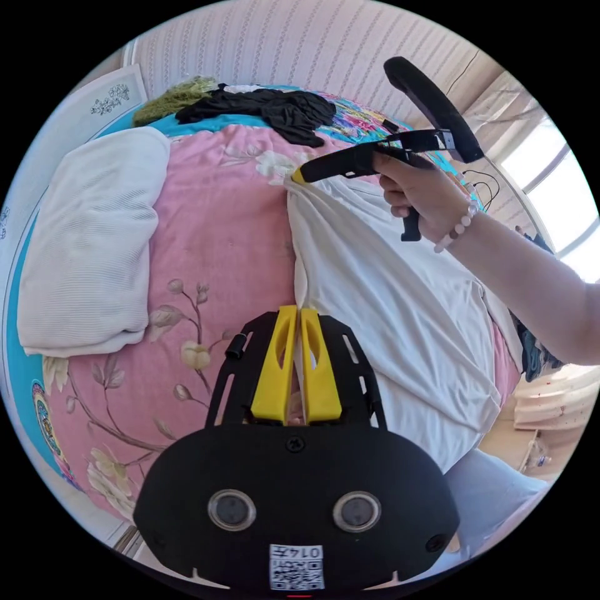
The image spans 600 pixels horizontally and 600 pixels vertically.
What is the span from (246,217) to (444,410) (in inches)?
17.81

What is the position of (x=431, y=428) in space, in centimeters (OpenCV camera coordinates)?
(21.0, 20.0, 20.2)

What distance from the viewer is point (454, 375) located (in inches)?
9.47

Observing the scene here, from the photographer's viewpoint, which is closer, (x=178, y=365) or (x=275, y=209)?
(x=178, y=365)

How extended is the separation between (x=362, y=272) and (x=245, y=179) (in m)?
0.255

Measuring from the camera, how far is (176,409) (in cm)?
13.8

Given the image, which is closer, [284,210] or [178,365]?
[178,365]

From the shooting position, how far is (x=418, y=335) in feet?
0.808

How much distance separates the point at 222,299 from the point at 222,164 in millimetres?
268

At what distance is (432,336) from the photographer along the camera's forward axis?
9.96 inches

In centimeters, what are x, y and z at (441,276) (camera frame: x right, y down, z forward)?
(29.6, -6.4, 30.8)

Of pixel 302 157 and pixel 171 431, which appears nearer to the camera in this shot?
pixel 171 431

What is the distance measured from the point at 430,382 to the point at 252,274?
0.312 meters

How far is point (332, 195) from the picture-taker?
11.58 inches

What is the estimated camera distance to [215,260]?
0.201 m

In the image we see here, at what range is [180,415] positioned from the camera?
0.138m

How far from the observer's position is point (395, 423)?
19.5cm

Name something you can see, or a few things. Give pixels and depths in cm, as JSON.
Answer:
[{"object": "pink floral bedspread", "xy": [219, 237], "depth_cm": 21.1}, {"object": "white long sleeve", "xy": [400, 312], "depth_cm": 25.3}]
